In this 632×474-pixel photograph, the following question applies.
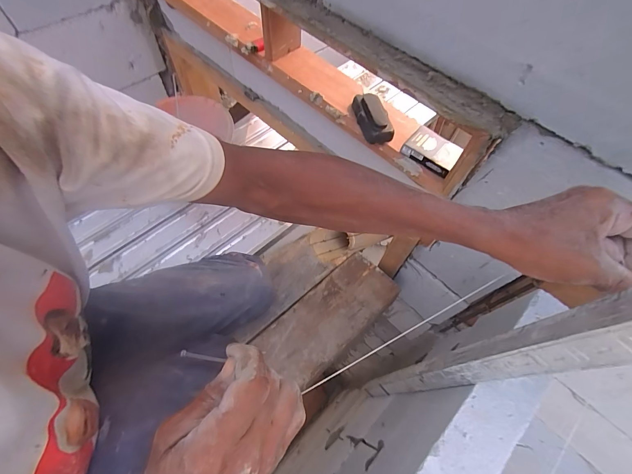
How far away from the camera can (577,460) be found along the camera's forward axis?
76.9 centimetres

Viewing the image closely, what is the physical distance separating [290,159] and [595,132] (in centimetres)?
31.7

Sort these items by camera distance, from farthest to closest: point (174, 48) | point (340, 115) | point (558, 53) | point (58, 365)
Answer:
point (174, 48) → point (340, 115) → point (558, 53) → point (58, 365)

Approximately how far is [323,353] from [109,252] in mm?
585

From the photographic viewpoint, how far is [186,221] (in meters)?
0.85

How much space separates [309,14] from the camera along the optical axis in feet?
1.61

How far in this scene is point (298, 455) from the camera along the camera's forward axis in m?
1.56

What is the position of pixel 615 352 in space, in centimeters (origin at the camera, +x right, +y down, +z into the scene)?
(21.8, 8.4, 23.0)

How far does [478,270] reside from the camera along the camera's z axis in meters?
0.59

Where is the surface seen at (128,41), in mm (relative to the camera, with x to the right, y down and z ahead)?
(-511, -532, 866)

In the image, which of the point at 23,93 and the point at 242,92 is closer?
the point at 23,93

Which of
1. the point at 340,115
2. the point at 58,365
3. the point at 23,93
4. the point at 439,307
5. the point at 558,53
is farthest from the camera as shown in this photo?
the point at 439,307

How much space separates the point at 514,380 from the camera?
16.88 inches

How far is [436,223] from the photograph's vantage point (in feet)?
0.99

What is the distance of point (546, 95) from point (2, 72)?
454 mm

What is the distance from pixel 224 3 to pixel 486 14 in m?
0.64

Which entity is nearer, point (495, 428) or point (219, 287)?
point (495, 428)

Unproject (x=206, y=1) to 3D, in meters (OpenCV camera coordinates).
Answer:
(-0.258, -0.554, 0.747)

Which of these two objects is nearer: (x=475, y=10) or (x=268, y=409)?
(x=268, y=409)

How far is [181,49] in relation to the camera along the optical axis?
0.86 meters

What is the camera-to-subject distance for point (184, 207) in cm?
86.1

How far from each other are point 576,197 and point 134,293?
0.60 metres

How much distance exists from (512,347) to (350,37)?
1.503 ft
